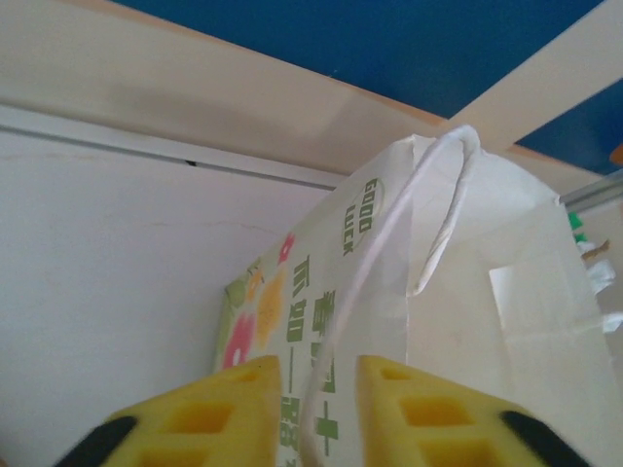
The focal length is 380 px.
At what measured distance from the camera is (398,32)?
327mm

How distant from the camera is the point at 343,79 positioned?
37.4 cm

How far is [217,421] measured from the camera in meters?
0.071

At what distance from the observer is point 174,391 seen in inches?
2.87

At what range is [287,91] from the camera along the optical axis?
0.381 m

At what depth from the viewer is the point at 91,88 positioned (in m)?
0.348

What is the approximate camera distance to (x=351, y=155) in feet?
1.635

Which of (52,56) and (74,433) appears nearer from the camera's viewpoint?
(74,433)

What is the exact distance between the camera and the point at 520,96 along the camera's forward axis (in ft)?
1.379

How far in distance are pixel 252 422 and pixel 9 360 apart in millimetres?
302

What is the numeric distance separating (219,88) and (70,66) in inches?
4.93

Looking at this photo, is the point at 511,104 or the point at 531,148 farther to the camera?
the point at 531,148

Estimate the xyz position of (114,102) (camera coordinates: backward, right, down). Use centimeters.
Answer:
(-36.9, -19.2, -12.7)

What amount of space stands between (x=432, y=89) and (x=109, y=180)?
0.334 meters

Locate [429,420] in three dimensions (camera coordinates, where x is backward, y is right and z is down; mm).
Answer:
(-72, 22, 36)

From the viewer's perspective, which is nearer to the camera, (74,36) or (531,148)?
(74,36)

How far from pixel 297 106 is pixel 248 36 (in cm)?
9.8
